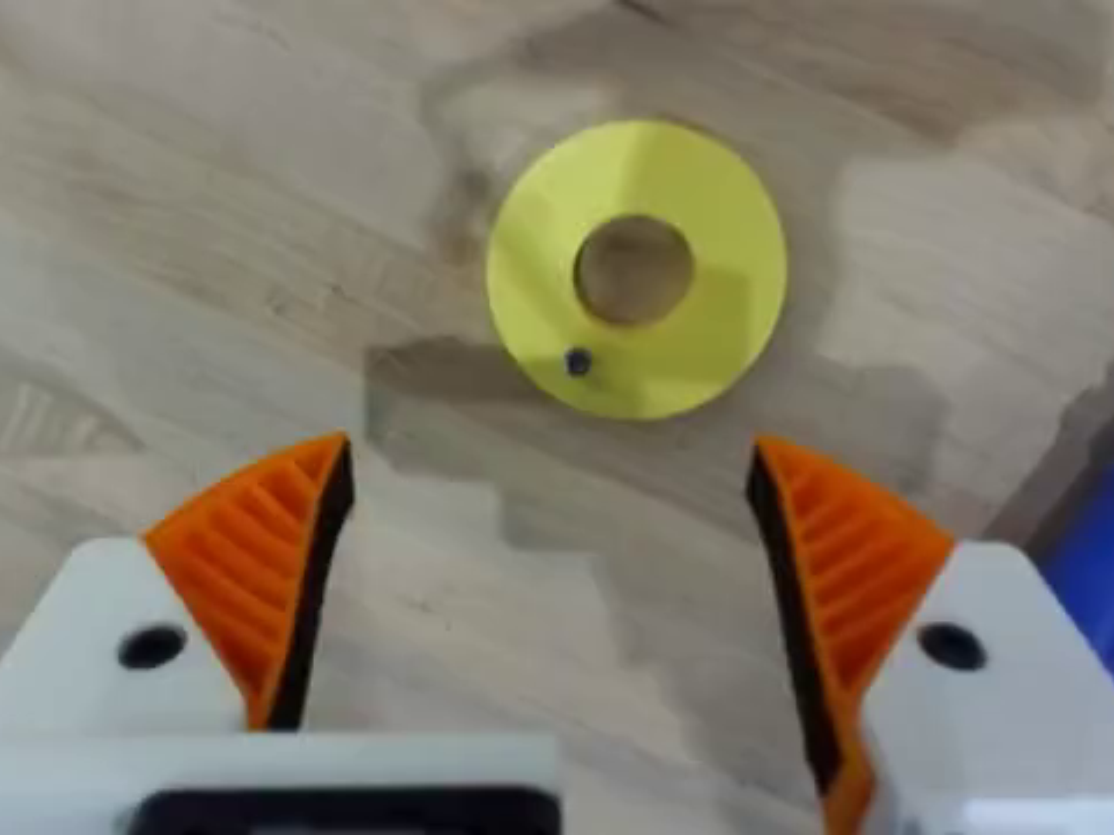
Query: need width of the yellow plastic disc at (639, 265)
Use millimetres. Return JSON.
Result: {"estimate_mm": 88}
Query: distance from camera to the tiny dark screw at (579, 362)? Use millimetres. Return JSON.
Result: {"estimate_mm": 262}
